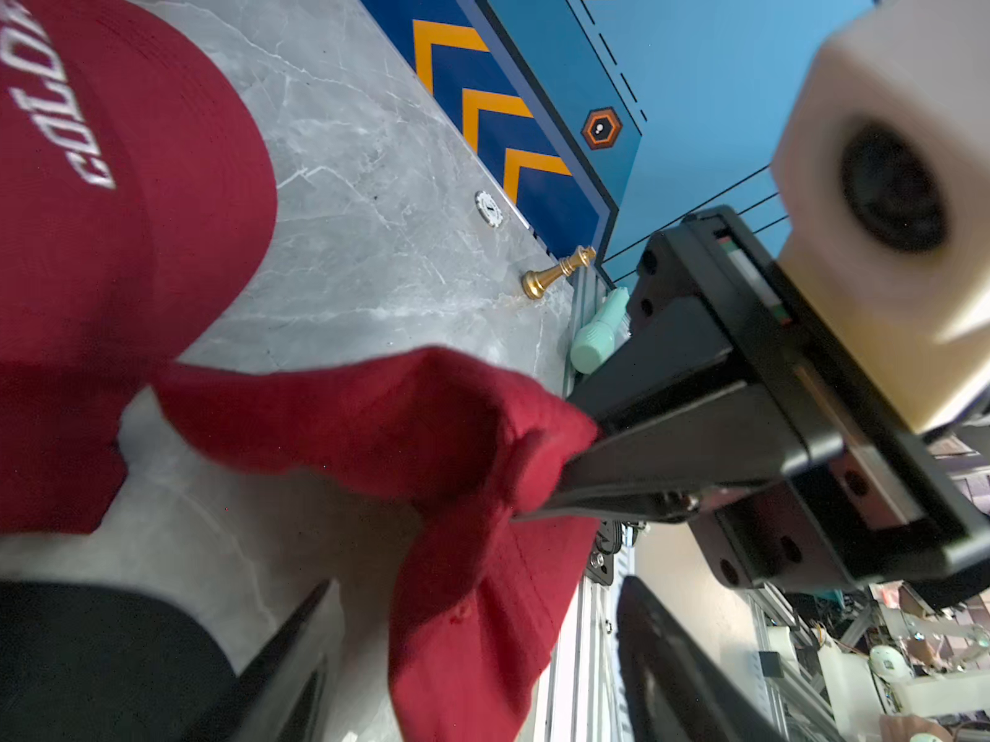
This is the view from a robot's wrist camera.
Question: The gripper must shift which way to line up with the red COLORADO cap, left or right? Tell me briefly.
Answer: From the hand's current position, the red COLORADO cap is to the left.

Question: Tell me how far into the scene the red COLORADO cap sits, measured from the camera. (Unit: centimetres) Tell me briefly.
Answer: Measured from the camera, the red COLORADO cap is 13.2 centimetres away.

